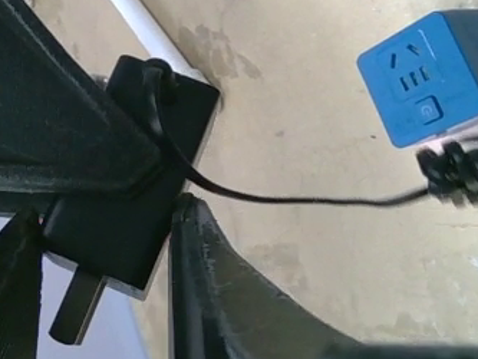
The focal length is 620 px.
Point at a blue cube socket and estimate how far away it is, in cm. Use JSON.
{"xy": [442, 72], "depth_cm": 32.0}
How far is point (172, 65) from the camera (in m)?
0.598
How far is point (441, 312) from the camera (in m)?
0.432
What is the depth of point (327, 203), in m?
0.501
